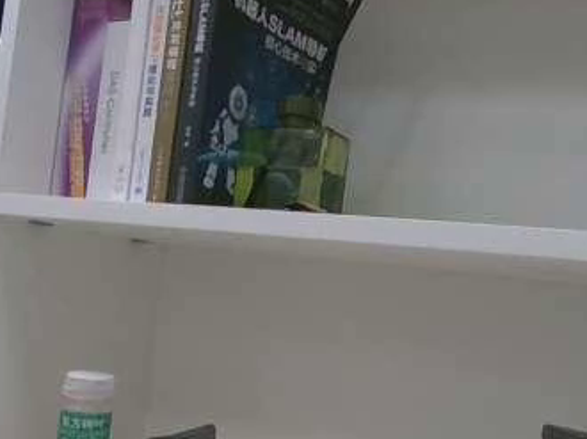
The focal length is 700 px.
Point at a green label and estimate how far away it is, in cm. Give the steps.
Pixel: (82, 429)
Edge pixels: (60, 427), (109, 431)
Apparent span = sqrt((109 - 60)**2 + (431 - 427)**2) = 49 px
Actual span ~ 3.9 cm
Distance from the camera = focal length * actual span / apparent span = 700 * 3.9 / 49 = 55.7 cm
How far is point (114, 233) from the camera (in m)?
0.672
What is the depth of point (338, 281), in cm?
72.2
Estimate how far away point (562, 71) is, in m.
0.653
